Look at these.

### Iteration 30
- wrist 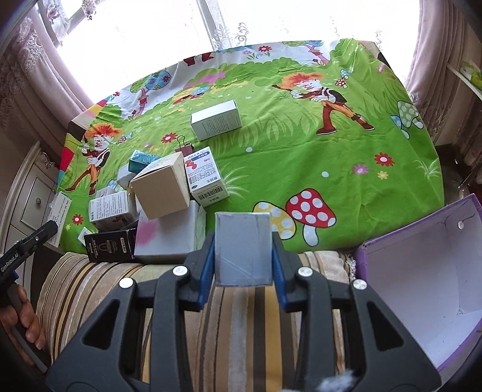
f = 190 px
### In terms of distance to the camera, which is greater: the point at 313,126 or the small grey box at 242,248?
the point at 313,126

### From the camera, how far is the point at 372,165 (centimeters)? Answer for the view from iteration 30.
22.1 cm

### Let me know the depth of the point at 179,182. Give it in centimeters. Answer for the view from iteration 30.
18.4 cm


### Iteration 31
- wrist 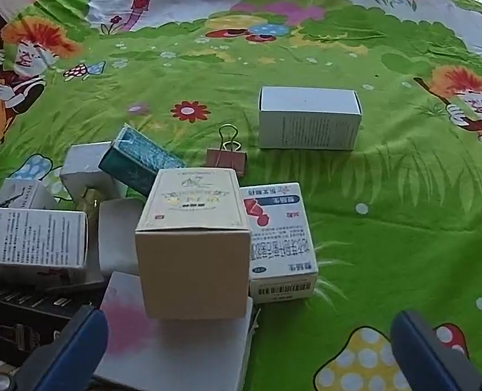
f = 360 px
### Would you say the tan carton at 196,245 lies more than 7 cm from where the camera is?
yep

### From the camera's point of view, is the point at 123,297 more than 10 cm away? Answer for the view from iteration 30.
nope


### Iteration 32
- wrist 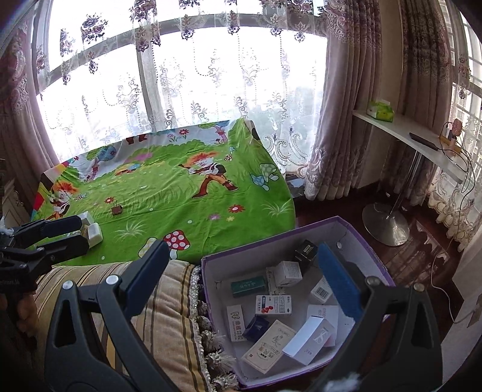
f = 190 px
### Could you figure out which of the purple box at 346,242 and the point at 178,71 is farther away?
the point at 178,71

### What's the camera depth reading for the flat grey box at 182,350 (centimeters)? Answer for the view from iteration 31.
17.4 cm

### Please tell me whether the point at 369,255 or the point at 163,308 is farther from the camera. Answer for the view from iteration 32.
the point at 369,255

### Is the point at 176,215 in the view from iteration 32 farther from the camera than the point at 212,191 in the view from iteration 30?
yep

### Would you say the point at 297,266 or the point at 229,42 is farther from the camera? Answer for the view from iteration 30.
the point at 229,42

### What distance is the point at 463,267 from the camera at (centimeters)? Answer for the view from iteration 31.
22.7 cm

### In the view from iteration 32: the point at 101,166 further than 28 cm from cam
yep

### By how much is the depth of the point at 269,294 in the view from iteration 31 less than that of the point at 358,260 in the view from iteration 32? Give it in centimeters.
10.5 cm

